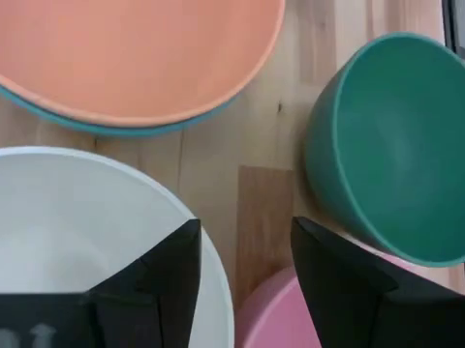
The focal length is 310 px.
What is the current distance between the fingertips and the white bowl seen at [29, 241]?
Estimated at 5in.

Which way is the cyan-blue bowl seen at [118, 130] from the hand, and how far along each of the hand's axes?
2in left, 1in up and 1in forward to reach the cyan-blue bowl seen at [118, 130].

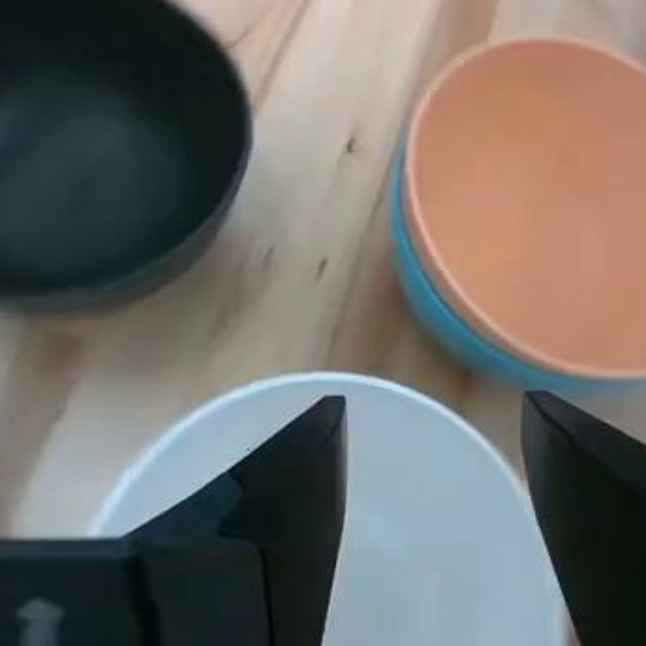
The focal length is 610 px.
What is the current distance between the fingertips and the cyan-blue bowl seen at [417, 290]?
Estimated at 5in.

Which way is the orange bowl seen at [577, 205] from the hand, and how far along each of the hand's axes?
4in right, 0in up and 8in forward to reach the orange bowl seen at [577, 205].

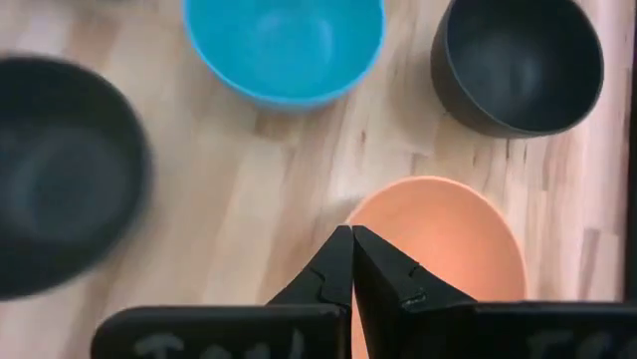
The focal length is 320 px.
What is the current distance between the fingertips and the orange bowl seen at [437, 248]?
Estimated at 8in.

